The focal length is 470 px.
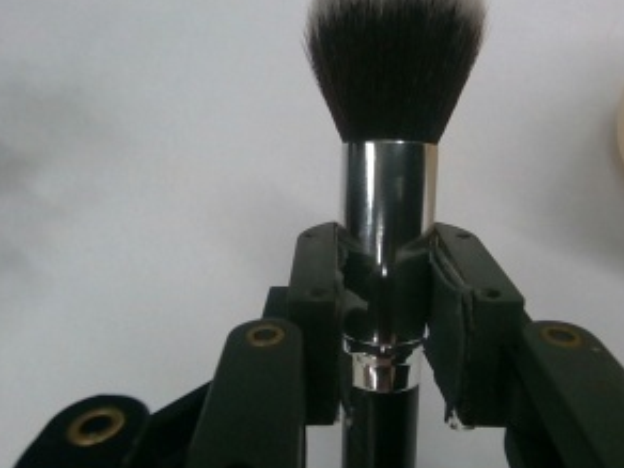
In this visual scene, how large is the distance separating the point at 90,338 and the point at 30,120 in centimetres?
15.6

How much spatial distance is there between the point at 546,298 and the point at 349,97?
0.131 metres

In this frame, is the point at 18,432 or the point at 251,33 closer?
the point at 18,432

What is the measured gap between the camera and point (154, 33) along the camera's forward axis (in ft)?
0.983

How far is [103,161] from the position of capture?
0.893 feet

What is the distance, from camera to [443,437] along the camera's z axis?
0.168m

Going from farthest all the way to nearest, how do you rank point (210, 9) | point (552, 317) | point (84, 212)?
point (210, 9) → point (84, 212) → point (552, 317)

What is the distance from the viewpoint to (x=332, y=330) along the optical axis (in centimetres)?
7.6

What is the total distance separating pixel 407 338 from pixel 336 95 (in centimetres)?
4.9

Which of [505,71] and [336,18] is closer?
[336,18]

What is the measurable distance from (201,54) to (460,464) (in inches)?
9.96

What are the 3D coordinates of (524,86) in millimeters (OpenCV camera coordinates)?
(99, -69, 211)

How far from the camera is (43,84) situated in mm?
311

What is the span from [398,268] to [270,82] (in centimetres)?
19.5

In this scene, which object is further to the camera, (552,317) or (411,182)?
(552,317)

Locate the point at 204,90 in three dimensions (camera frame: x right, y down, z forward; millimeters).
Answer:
(-61, -81, 270)

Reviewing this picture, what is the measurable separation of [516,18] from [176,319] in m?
0.222

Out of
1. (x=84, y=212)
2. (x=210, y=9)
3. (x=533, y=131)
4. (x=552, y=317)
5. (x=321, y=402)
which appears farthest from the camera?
(x=210, y=9)

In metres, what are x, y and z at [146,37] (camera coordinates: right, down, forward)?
(-0.103, -0.124, 0.301)

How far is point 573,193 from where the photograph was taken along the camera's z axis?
0.611 ft

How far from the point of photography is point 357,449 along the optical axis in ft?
0.300

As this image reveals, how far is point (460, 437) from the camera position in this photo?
6.55 inches

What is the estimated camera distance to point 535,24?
22.2 centimetres
